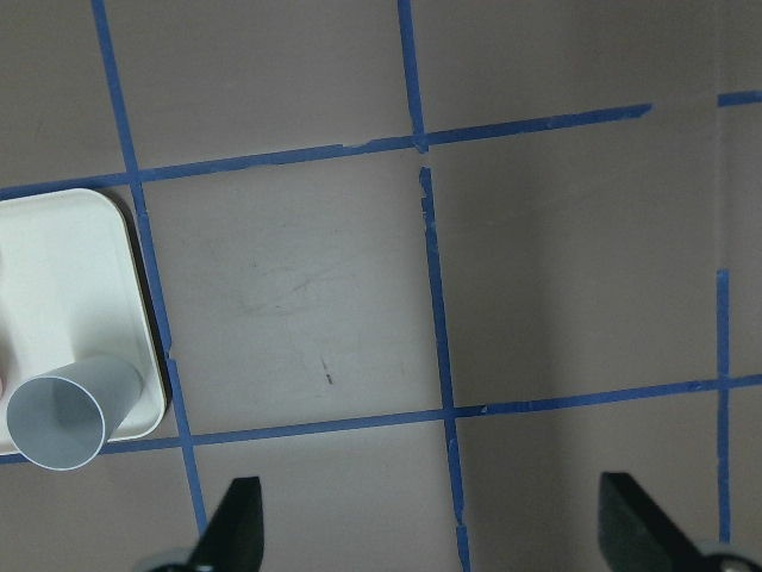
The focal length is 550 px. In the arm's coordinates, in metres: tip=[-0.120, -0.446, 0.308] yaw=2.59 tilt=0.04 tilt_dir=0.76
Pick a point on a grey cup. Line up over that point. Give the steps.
Grey cup: pixel (64, 411)
Spot straight below the gripper: (405, 298)
Gap right in the image ~ -0.290 m
Gap up in the image ~ -0.086 m
Image right, in the arm's axes = (cos(yaw), sin(yaw)) = (cos(2.59), sin(2.59)) = (-0.852, 0.524)
Image up, in the arm's axes = (-sin(yaw), cos(yaw)) = (-0.524, -0.852)
Move = gap right * image right + gap up * image up = -0.290 * (-0.852, 0.524) + (-0.086) * (-0.524, -0.852) = (0.292, -0.079) m
New position = tip + move = (-0.120, -0.446) + (0.292, -0.079) = (0.172, -0.525) m
Distance to move = sqrt(0.292**2 + (-0.079)**2) = 0.302 m
Lined up to begin with (within 0.02 m)? 0.302 >= 0.02, so no
